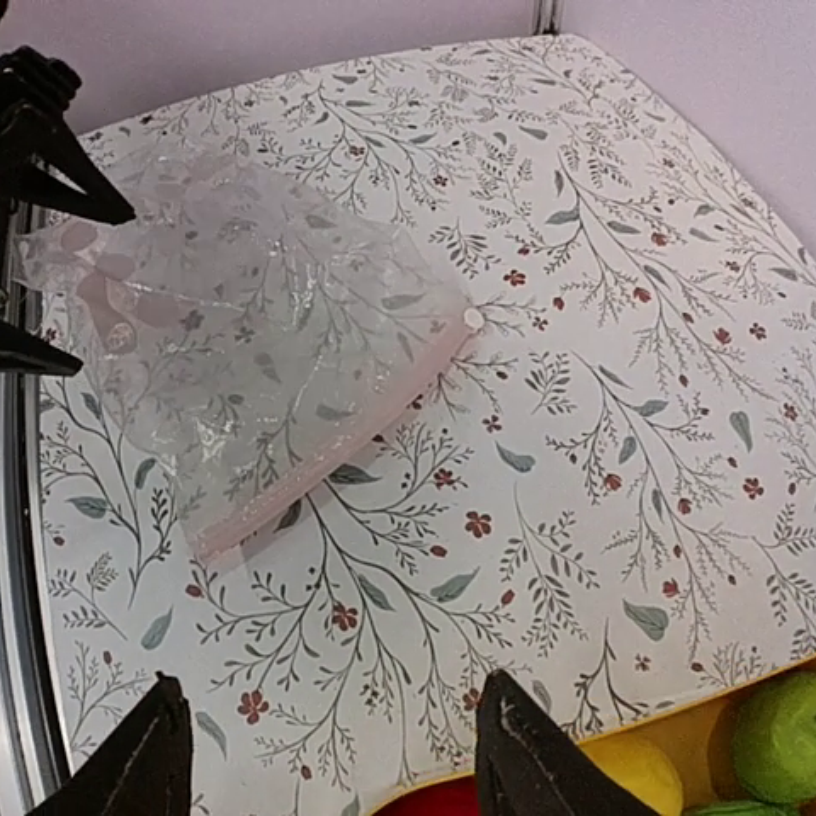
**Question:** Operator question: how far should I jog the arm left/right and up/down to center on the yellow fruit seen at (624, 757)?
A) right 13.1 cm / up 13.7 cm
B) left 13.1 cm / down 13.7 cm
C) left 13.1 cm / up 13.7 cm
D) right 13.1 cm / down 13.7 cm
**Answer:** D) right 13.1 cm / down 13.7 cm

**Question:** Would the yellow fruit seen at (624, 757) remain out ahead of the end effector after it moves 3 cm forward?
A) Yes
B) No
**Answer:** A) Yes

